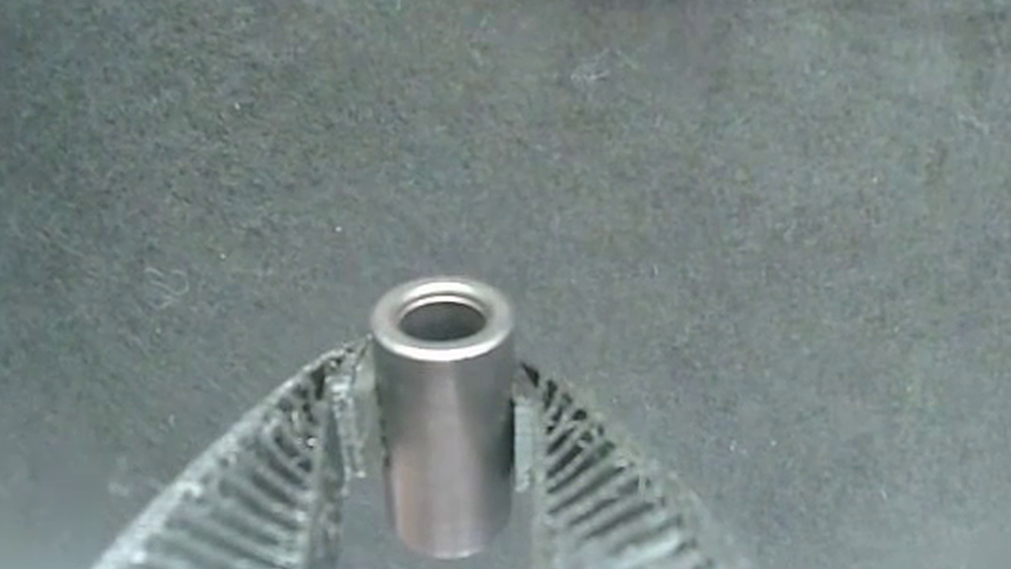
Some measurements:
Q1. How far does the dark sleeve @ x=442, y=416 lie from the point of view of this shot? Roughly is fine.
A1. 12 centimetres

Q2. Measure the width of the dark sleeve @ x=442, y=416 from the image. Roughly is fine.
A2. 2 centimetres

